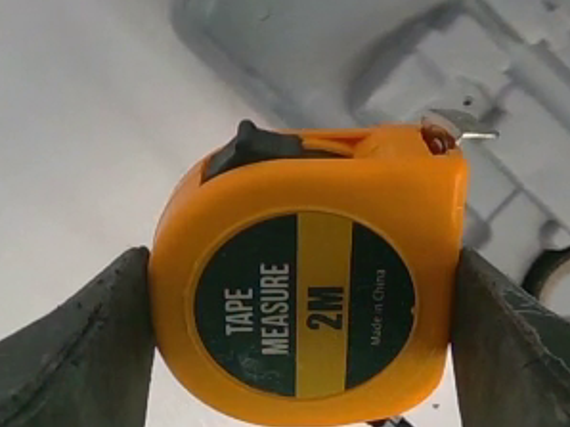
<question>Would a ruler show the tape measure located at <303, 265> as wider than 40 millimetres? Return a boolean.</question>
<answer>True</answer>
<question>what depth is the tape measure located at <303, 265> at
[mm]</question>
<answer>Approx. 133 millimetres.</answer>
